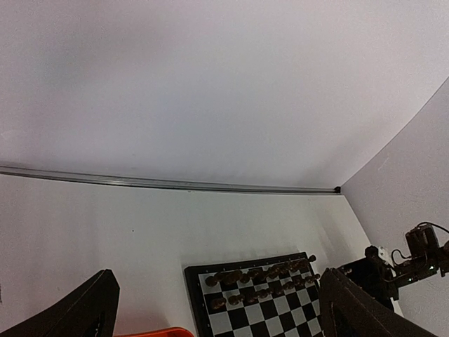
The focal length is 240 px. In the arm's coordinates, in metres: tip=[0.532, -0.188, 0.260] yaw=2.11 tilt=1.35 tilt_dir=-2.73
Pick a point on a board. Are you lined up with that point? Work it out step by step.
Board: pixel (289, 314)
Going straight down, the gripper lands: below the image
Offset right in the image ≈ 0.269 m
Offset up in the image ≈ 0.063 m
Image right, in the arm's axes = (cos(yaw), sin(yaw)) = (cos(2.11), sin(2.11)) = (-0.513, 0.858)
Image up, in the arm's axes = (-sin(yaw), cos(yaw)) = (-0.858, -0.513)
Move = offset right × image right + offset up × image up = 0.269 × (-0.513, 0.858) + 0.063 × (-0.858, -0.513) = (-0.192, 0.198) m
Target = tip + move = (0.532, -0.188) + (-0.192, 0.198) = (0.340, 0.010) m
Length of the move = √((-0.192)² + 0.198²) = 0.276 m
Lined up (within 0.02 m)? 0.276 ≥ 0.02, so no
